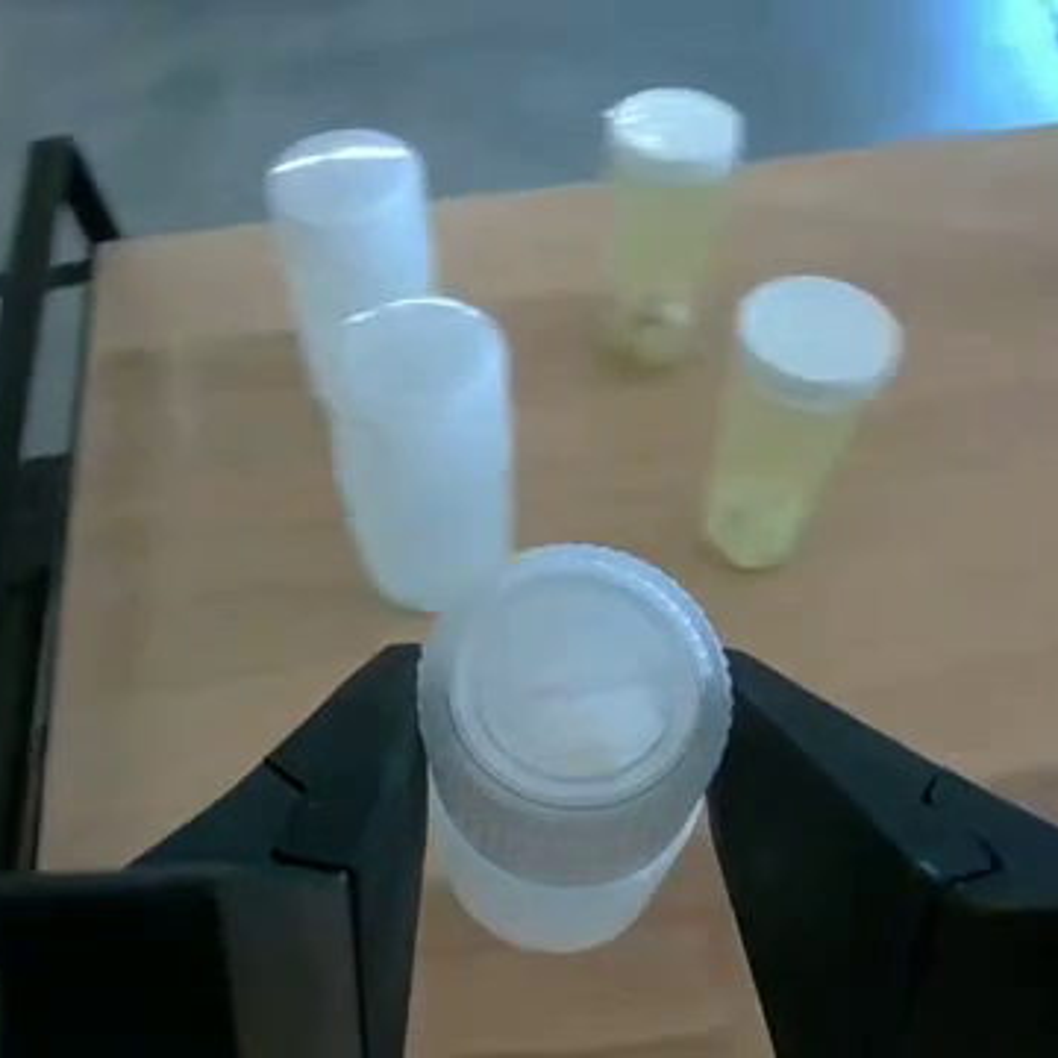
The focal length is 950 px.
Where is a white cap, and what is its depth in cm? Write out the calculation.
Position in the image: (821, 336)
Opposite edges: (742, 342), (900, 342)
Size in the image = 900 − 742 = 158 px
Physical size ≈ 2.8 cm
Depth = focal length × physical size ÷ size in the image = 950 × 2.8 ÷ 158 = 16.8 cm
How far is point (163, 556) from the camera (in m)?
0.22
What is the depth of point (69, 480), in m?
0.23
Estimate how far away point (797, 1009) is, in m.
0.08
